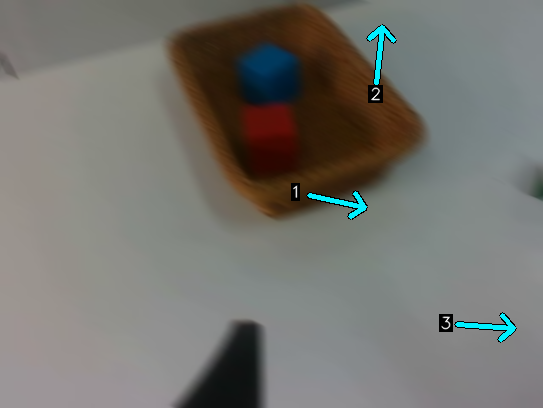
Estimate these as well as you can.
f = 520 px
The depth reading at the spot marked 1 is 0.521m.
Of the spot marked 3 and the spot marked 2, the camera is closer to the spot marked 3.
